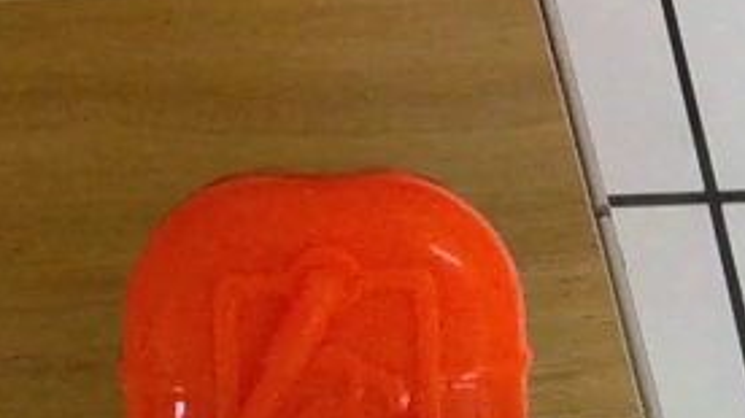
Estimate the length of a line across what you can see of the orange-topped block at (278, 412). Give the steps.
Real span ≈ 2.6 cm
Endpoints: (126, 417), (528, 406)
Apparent span = √((528 - 126)² + (417 - 406)²) = 402 px
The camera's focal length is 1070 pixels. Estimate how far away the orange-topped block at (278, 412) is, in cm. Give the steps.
Distance from the camera = focal length · real span / apparent span = 1070 · 2.6 / 402 = 6.9 cm
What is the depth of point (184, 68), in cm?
14.0
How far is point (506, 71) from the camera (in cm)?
14.1
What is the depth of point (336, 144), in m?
0.136
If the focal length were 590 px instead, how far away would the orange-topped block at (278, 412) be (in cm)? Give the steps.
Distance from the camera = focal length · real span / apparent span = 590 · 2.6 / 402 = 3.8 cm
